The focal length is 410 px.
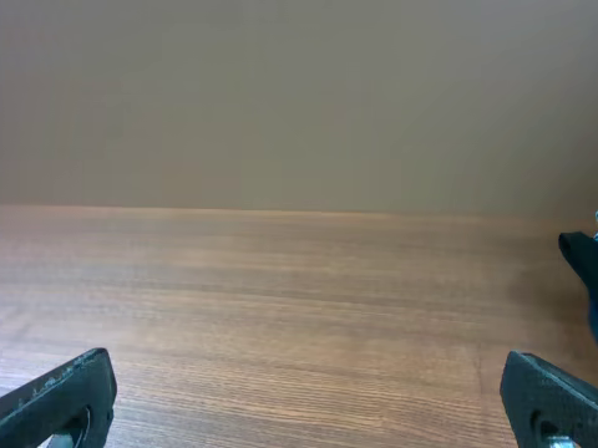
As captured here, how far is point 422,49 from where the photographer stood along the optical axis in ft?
1.652

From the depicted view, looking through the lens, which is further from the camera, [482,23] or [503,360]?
[482,23]

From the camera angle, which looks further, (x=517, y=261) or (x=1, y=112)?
(x=1, y=112)

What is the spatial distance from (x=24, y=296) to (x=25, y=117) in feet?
1.149

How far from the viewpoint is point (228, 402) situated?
0.320m

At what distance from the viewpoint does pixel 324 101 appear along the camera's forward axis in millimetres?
561

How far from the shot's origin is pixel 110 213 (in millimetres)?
697

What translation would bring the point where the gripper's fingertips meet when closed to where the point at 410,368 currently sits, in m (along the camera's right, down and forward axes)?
(0.090, 0.088, 0.242)

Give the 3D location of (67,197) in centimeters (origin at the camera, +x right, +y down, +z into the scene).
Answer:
(-41.3, -4.8, 73.9)

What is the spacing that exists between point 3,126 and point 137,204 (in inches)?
10.00

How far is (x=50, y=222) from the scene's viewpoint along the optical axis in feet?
2.236

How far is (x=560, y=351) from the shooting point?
0.340 meters

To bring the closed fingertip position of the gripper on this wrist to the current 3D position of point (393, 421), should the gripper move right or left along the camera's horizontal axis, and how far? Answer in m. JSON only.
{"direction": "right", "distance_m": 0.065}

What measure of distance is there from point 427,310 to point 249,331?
0.179 metres

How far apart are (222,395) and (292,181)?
369 millimetres

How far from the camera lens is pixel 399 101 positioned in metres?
0.540

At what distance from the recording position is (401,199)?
1.990 ft

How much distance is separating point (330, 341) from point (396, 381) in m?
0.072

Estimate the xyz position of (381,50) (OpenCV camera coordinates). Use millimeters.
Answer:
(108, -224, 515)

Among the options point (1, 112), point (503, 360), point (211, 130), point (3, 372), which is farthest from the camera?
point (1, 112)

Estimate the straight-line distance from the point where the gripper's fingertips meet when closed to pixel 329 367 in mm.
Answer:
267

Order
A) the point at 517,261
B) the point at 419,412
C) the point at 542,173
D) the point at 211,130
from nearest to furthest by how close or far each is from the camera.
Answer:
the point at 419,412
the point at 517,261
the point at 542,173
the point at 211,130

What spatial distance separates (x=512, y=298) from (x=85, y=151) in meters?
0.670

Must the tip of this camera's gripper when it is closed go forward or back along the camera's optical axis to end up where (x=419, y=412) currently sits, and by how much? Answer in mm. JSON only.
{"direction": "forward", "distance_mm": 202}

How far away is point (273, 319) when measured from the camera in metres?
0.411

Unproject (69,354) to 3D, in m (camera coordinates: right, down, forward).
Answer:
(-0.215, 0.122, 0.386)

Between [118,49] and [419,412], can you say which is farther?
[118,49]
